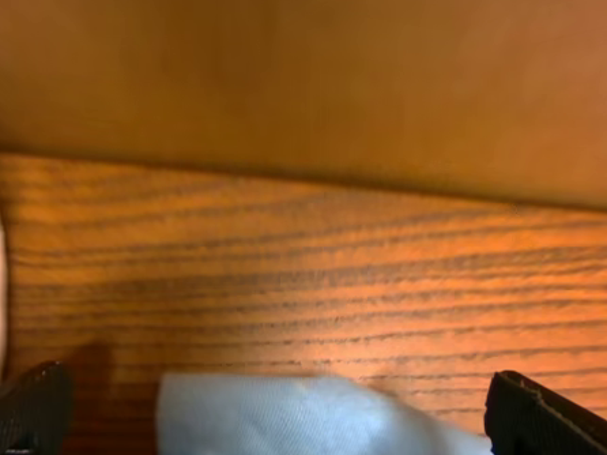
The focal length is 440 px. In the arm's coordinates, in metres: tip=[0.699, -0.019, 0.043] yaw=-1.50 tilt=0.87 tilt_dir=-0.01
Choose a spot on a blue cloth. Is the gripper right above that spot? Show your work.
Blue cloth: at (242, 425)
Going straight down, the gripper lands at: (265, 397)
Error right in the picture ~ -0.007 m
Error up in the picture ~ -0.008 m
Picture right, in the arm's axes = (cos(yaw), sin(yaw)) = (cos(-1.50), sin(-1.50)) = (0.071, -0.997)
Picture up, in the arm's axes = (-sin(yaw), cos(yaw)) = (0.997, 0.071)
Move = error right * picture right + error up * picture up = -0.007 * (0.071, -0.997) + (-0.008) * (0.997, 0.071) = (-0.008, 0.006) m
Target = tip + move = (0.699, -0.019) + (-0.008, 0.006) = (0.691, -0.013) m
Length of the move = sqrt((-0.008)**2 + 0.006**2) = 0.010 m
Lined up (within 0.02 m)? 0.010 < 0.02, so yes
